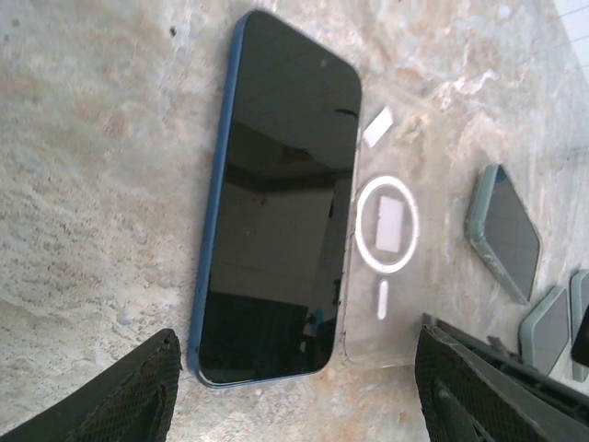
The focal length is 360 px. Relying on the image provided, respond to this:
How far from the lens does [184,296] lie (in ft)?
0.426

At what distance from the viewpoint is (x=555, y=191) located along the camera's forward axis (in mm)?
448

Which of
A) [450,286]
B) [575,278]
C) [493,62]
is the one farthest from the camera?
[575,278]

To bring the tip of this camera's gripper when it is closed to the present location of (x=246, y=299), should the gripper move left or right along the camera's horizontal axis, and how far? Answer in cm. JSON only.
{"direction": "left", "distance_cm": 1.9}

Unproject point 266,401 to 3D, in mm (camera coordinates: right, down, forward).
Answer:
(-12, 76, 153)

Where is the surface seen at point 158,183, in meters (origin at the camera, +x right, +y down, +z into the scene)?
(-0.047, -0.013, 0.124)

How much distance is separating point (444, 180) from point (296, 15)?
15.4 cm

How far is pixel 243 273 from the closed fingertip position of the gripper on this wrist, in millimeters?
48

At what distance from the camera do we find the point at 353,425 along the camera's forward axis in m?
0.190

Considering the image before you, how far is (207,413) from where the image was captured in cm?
13.5

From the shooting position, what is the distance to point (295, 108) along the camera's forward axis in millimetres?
152

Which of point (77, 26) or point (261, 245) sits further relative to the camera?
point (261, 245)

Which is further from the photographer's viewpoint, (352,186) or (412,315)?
(412,315)

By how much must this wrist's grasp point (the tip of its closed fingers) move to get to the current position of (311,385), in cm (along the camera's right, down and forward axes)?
(0.7, 4.4, 7.4)

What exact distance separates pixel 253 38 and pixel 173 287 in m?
0.098

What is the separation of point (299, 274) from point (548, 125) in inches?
17.27

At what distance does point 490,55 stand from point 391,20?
0.157 meters

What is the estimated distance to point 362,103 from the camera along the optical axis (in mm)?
197

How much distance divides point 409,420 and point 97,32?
0.832ft

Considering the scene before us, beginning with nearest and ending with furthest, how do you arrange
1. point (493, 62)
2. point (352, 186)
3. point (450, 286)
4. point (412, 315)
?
point (352, 186)
point (412, 315)
point (450, 286)
point (493, 62)

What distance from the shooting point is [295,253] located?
153 millimetres

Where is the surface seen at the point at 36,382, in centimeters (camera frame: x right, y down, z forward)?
(-7.3, 4.5, 10.1)

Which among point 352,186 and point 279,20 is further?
point 352,186

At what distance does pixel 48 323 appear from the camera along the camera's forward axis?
0.103 metres

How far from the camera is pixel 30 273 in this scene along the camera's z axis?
100 millimetres

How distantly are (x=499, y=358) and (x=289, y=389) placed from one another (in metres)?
0.103

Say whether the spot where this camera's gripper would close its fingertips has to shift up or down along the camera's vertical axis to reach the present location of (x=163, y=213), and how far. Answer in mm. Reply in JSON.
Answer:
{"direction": "up", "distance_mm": 36}
